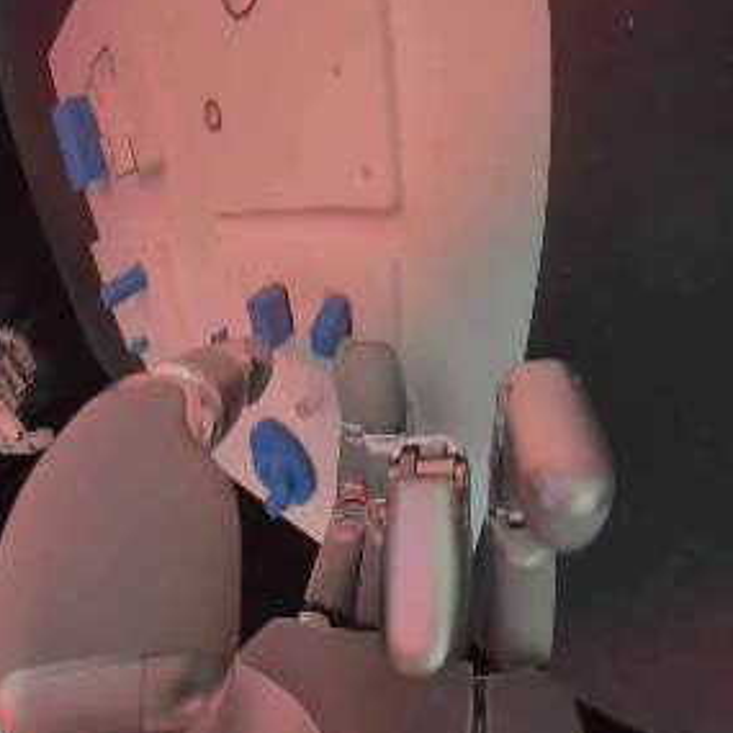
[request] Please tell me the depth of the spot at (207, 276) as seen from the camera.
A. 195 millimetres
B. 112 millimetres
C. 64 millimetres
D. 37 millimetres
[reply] A
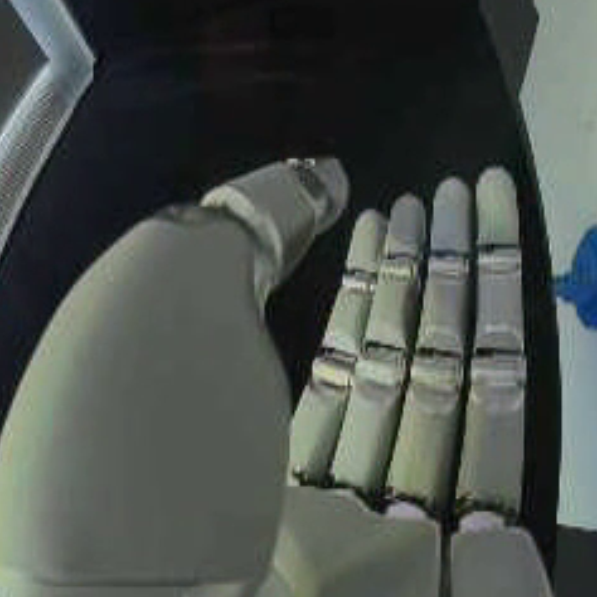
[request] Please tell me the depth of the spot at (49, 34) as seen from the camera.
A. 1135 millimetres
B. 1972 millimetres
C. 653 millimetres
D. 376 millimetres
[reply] A
